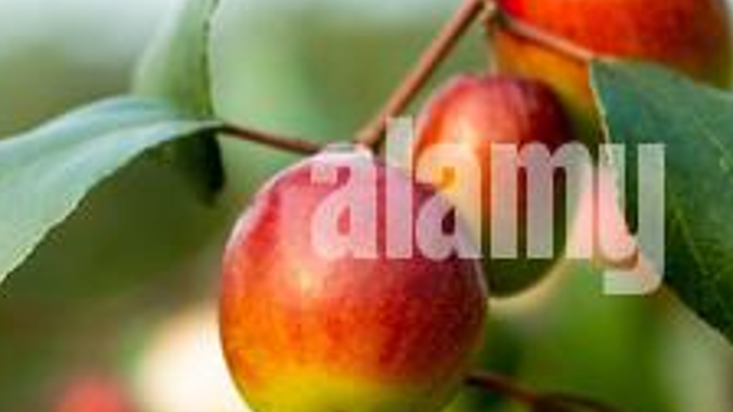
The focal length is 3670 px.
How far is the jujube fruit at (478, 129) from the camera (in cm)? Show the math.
Edges: (496, 73), (496, 295)
Actual span ≈ 2.7 cm
Span in the image = 295 - 73 = 222 px
Distance = focal length × actual span / span in the image = 3670 × 2.7 / 222 = 44.6 cm
